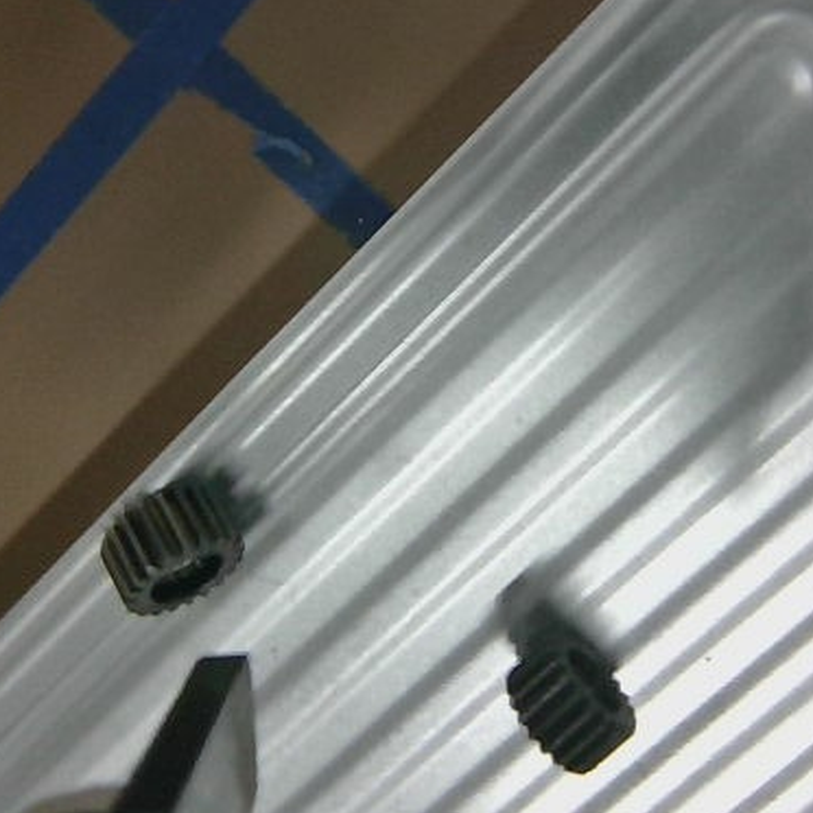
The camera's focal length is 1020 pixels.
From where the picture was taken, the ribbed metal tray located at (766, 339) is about 6.8 inches away.
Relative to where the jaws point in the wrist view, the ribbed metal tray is 2.0 inches up.
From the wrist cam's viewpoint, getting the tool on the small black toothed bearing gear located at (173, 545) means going up.
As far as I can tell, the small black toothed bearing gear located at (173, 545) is 6.6 inches from the camera.
